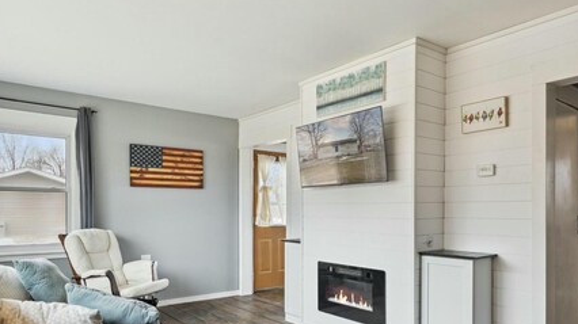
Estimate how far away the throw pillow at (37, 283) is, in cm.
240.0
